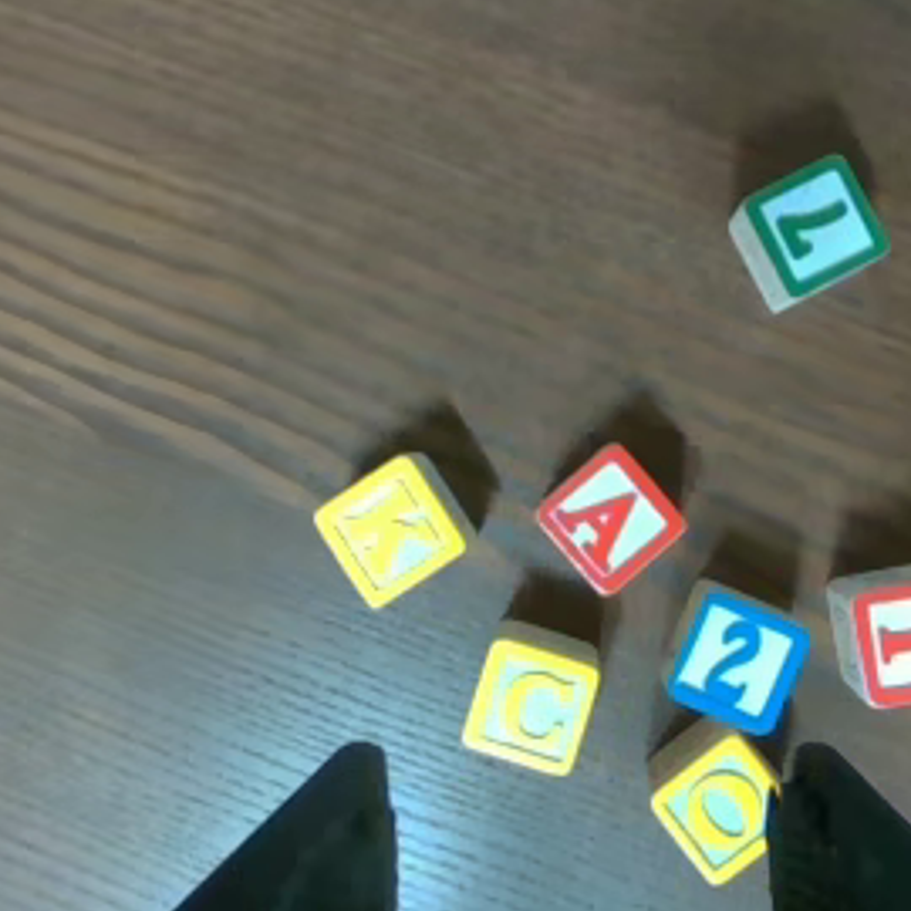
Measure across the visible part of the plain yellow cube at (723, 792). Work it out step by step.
Real span ≈ 3.2 cm
Edge pixels: (670, 836), (765, 760)
Span in the image = √((765 - 670)² + (836 - 760)²) = 122 px
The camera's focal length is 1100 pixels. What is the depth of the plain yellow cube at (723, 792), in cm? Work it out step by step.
Depth = focal length × real span / span in the image = 1100 × 3.2 / 122 = 28.9 cm
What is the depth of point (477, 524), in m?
0.316
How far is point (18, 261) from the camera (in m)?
0.319
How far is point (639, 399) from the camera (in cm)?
31.6
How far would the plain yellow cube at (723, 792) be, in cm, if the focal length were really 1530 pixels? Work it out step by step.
Depth = focal length × real span / span in the image = 1530 × 3.2 / 122 = 40.1 cm
